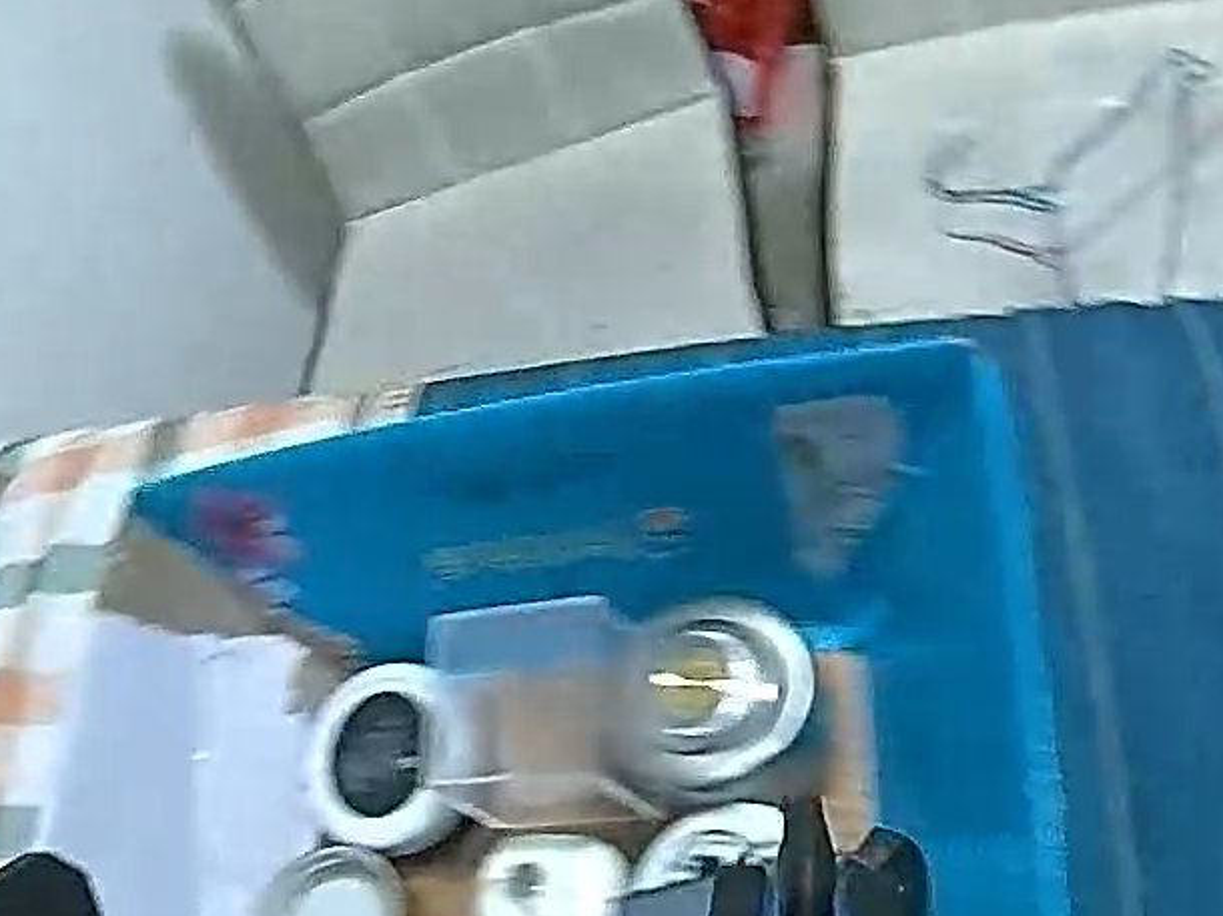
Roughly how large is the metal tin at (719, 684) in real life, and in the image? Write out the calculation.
Physical span ≈ 6.6 cm
Edges: (705, 800), (730, 601)
Span in the image = √((730 - 705)² + (800 - 601)²) = 201 px
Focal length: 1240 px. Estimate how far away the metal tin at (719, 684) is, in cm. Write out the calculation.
Distance = focal length · physical span / span in the image = 1240 · 6.6 / 201 = 40.7 cm
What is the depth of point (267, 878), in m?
0.450
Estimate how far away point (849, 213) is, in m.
0.962
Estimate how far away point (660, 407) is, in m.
0.391
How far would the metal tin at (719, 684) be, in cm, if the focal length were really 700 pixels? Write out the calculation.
Distance = focal length · physical span / span in the image = 700 · 6.6 / 201 = 23.0 cm
